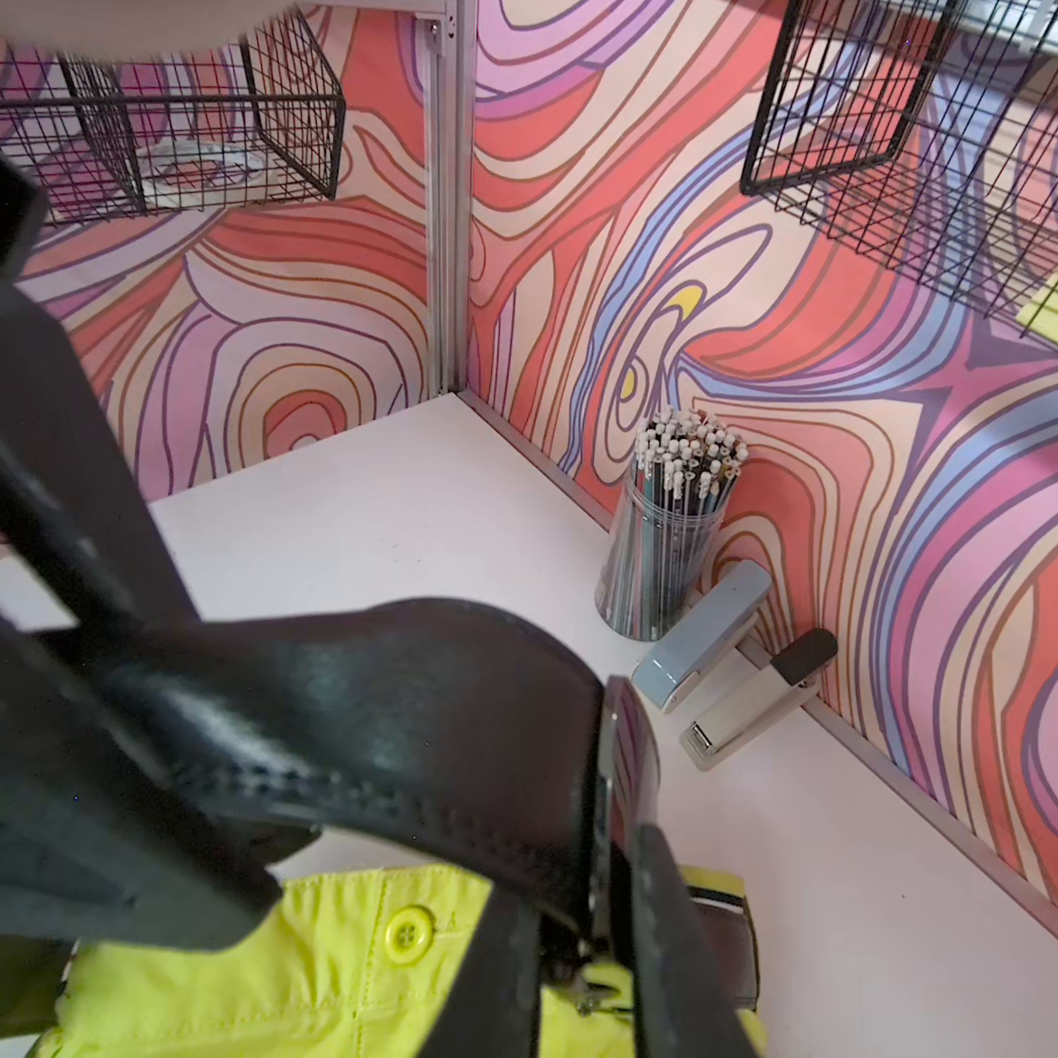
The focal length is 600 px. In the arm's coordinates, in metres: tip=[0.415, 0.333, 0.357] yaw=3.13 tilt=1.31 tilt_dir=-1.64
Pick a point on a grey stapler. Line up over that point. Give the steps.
Grey stapler: pixel (714, 625)
Where the gripper would land: (603, 861)
Offset right in the picture ≈ 0.152 m
Offset up in the picture ≈ 0.288 m
Picture right, in the arm's axes = (cos(yaw), sin(yaw)) = (cos(3.13), sin(3.13)) = (-1.000, 0.012)
Picture up, in the arm's axes = (-sin(yaw), cos(yaw)) = (-0.012, -1.000)
Move = offset right × picture right + offset up × picture up = 0.152 × (-1.000, 0.012) + 0.288 × (-0.012, -1.000) = (-0.155, -0.286) m
Goal = tip + move = (0.415, 0.333) + (-0.155, -0.286) = (0.260, 0.047) m
Length of the move = √((-0.155)² + (-0.286)²) = 0.325 m
Lined up to begin with (within 0.02 m)? 0.325 ≥ 0.02, so no
